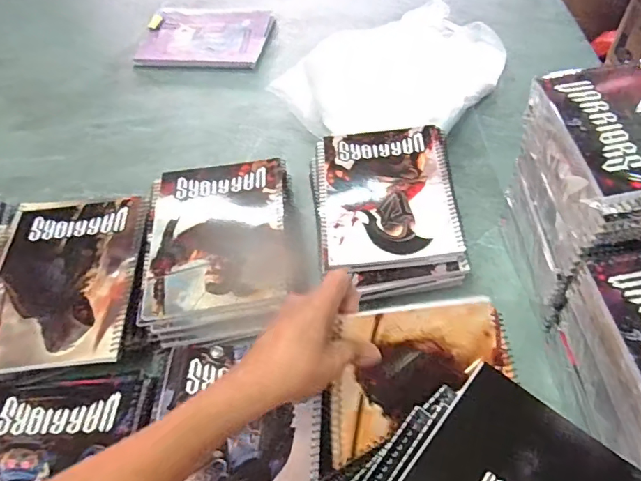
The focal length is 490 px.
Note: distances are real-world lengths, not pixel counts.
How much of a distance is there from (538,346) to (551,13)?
0.65 metres

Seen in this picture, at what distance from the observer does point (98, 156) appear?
82.8 centimetres

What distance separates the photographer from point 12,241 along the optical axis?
626 mm

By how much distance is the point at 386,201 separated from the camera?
573 millimetres

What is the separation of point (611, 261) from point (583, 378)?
0.12 metres

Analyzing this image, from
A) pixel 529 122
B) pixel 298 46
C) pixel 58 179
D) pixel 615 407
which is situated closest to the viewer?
pixel 615 407

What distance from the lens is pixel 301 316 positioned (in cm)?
35.3

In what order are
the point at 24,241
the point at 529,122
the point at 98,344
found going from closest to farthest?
the point at 529,122, the point at 98,344, the point at 24,241

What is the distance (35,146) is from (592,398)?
2.862ft

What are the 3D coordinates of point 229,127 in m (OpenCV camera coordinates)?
(-0.139, -0.180, 0.804)

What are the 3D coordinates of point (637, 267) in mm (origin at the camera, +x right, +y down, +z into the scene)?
(253, 21, 364)

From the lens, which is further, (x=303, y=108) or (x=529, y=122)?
(x=303, y=108)

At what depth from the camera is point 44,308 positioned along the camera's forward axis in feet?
1.85

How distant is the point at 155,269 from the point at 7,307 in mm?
154

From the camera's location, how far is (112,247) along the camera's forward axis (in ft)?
1.96

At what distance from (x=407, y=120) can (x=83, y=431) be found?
56.5 centimetres

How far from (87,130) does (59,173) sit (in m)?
0.11

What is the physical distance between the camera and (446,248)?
1.735ft

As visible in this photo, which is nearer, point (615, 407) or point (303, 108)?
point (615, 407)

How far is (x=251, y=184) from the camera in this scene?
2.032 feet

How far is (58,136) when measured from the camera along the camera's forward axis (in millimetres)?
878

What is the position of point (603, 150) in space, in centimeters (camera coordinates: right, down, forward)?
(22.5, -7.2, 36.4)

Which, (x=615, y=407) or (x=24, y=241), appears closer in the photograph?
(x=615, y=407)
